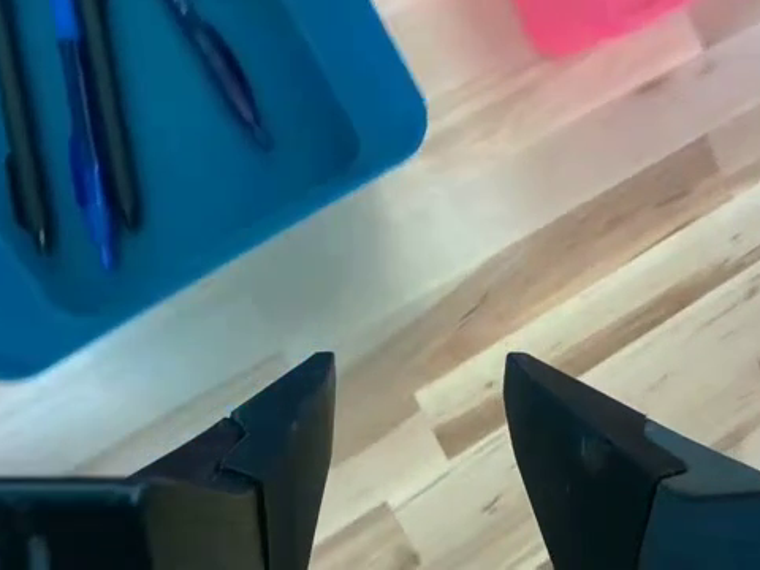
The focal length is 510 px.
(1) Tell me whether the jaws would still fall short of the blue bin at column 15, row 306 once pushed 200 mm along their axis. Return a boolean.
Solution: False
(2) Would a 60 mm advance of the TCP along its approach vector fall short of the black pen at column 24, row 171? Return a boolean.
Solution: True
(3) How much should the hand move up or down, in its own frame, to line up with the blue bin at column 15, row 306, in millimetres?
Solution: 25 mm down.
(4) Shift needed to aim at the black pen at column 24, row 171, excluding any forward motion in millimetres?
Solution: 165 mm left, then 28 mm up.
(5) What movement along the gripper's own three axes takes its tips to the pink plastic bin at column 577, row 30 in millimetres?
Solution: 97 mm right, then 94 mm up, then 217 mm forward.
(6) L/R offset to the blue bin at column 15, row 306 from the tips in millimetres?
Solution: 166 mm left.
